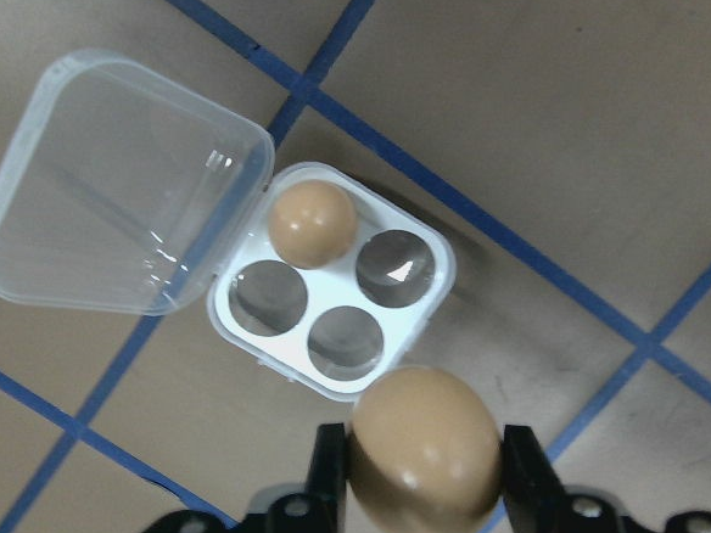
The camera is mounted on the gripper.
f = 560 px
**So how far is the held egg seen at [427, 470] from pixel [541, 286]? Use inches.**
About 7.9in

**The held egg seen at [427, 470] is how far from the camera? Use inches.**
About 5.4in

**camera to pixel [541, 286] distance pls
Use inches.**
About 12.3in

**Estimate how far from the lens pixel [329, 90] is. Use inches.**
About 11.6in

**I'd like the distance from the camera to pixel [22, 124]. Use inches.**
About 12.0in

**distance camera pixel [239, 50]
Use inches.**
About 11.5in

